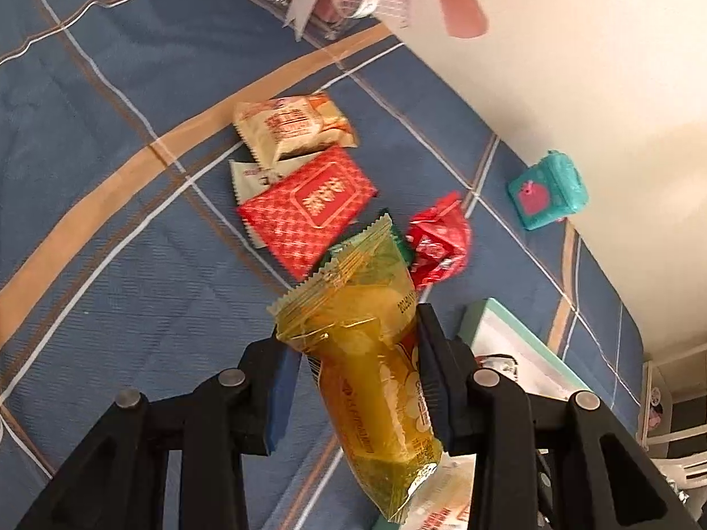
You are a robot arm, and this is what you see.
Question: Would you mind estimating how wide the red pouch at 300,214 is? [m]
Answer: 0.056m

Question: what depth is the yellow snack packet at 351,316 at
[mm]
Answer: 100mm

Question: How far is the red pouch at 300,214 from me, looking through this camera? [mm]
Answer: 236mm

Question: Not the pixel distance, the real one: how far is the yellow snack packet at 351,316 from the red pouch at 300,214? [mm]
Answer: 145mm

